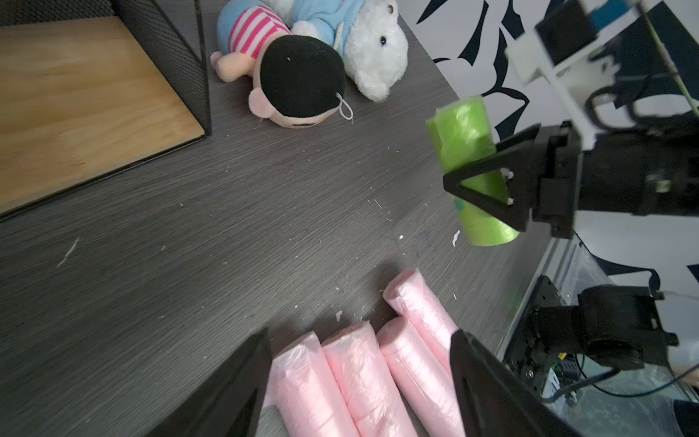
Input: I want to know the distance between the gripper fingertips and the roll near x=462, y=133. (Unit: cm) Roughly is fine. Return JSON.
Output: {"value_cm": 19}
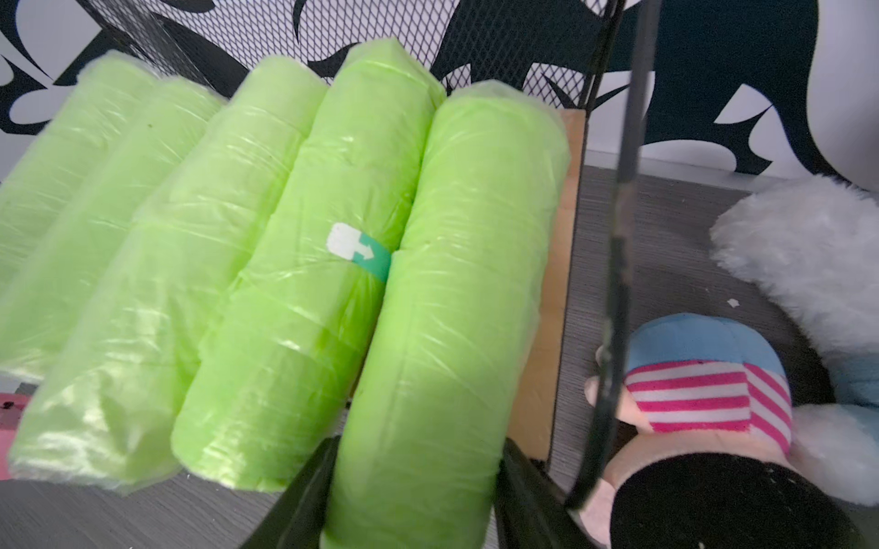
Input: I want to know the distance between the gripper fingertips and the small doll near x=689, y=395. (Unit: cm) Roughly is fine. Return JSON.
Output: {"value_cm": 18}
